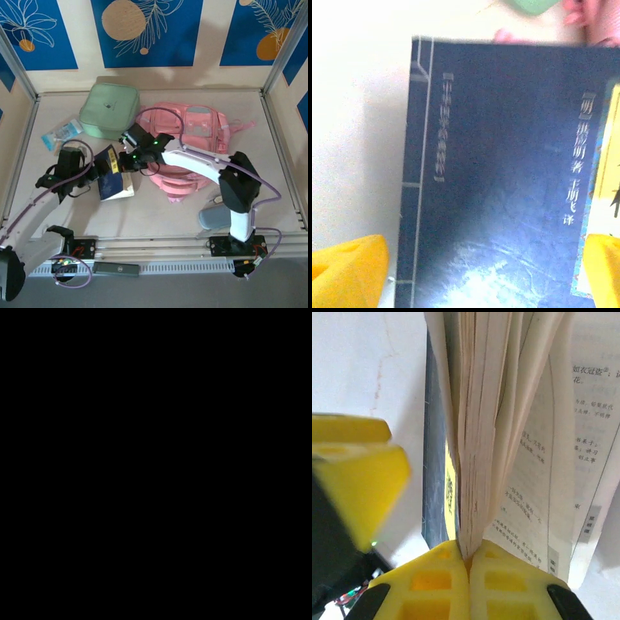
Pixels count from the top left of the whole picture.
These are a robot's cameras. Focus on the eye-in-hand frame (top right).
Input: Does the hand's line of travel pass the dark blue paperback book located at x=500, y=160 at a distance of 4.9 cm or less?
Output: yep
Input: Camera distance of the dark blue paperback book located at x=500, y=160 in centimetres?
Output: approx. 11.2 cm
